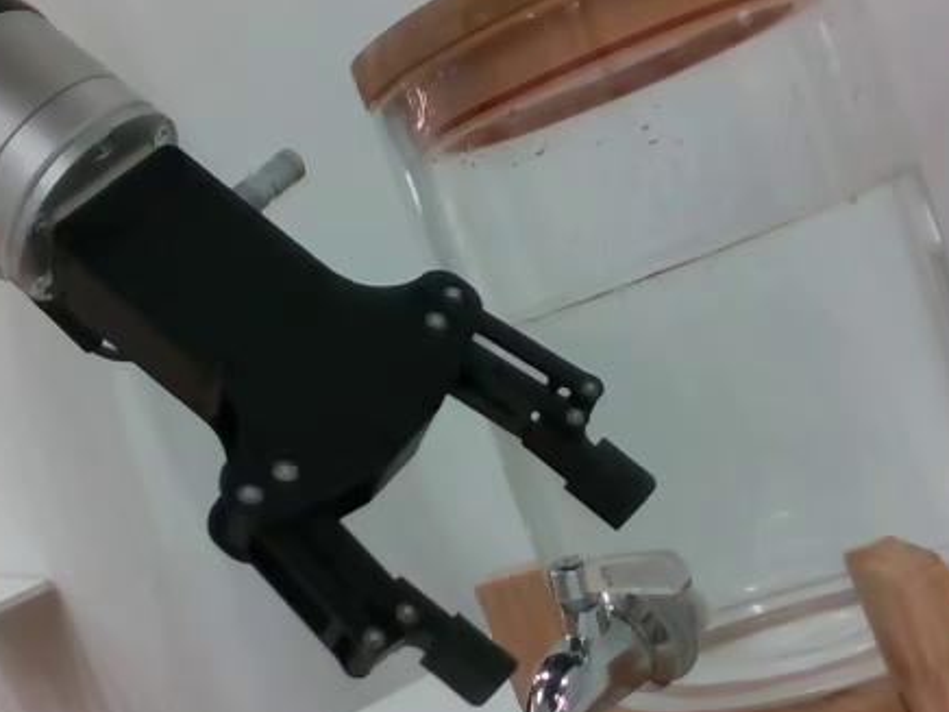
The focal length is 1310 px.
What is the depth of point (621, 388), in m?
0.38
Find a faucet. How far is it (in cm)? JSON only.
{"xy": [604, 652], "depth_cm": 38.2}
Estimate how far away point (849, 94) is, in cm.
37.2
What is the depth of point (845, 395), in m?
0.37
